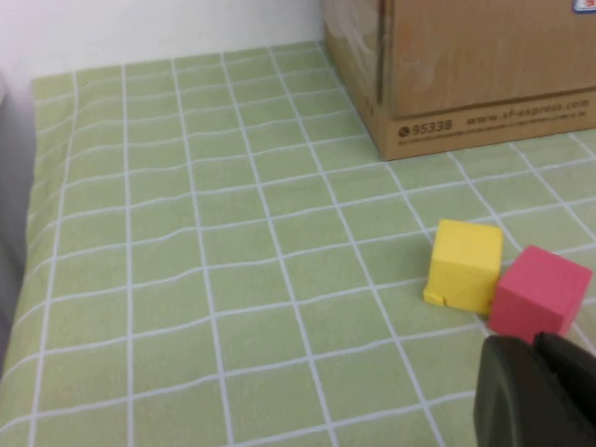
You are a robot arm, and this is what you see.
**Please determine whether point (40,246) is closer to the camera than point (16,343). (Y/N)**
N.

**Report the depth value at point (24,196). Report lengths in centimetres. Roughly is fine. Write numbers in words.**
Seventy-one centimetres.

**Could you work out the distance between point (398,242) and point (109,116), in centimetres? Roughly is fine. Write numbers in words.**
Thirty centimetres.

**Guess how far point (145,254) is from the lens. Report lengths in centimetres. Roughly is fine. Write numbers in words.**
Forty-one centimetres.

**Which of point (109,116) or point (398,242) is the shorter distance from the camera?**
Point (398,242).

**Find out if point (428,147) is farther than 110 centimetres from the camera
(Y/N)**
N.

